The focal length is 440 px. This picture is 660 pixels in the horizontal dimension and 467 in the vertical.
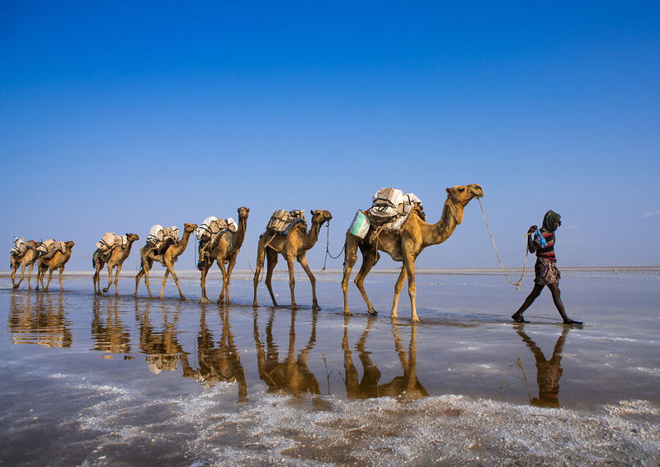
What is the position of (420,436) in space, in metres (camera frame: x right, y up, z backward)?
(0.65, -1.46, -3.19)

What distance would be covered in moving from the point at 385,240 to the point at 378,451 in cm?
912

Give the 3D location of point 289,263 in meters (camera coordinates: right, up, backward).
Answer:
(-1.35, -1.00, -14.70)

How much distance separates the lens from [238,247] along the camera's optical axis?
670 inches

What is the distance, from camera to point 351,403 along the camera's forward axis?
157 inches

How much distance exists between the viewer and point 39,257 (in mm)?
27234

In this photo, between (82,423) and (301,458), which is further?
(82,423)

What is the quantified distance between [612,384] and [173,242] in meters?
17.9

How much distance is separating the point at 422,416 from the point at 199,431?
1768 millimetres

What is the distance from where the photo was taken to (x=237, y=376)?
5059mm

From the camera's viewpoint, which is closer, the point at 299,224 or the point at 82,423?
the point at 82,423

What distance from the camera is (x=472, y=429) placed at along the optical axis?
3.33m

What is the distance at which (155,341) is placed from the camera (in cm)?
751

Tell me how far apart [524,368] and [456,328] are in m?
3.61

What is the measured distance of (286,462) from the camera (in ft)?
9.26

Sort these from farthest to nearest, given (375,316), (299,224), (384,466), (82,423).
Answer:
(299,224), (375,316), (82,423), (384,466)

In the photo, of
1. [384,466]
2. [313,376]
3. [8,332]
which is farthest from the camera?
[8,332]

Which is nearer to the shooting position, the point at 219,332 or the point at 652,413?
the point at 652,413

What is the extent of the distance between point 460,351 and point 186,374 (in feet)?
12.3

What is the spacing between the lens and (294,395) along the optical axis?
4.26 m

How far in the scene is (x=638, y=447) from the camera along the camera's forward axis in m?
2.99

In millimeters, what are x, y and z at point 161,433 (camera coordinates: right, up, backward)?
(-1262, -1496, -3318)

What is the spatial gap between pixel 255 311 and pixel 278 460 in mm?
10508
